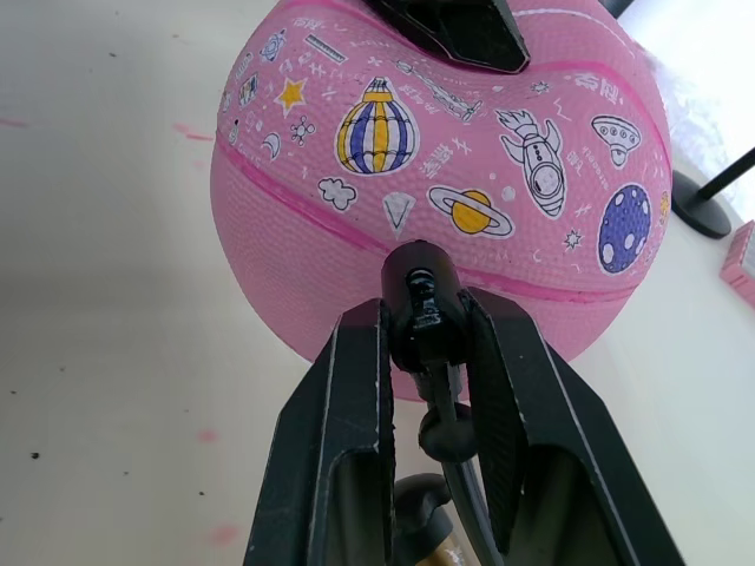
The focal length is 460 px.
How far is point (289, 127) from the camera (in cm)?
12.2
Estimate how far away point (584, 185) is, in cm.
12.2
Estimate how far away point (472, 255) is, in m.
0.114
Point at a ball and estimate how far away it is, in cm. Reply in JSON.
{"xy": [362, 146], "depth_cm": 11.4}
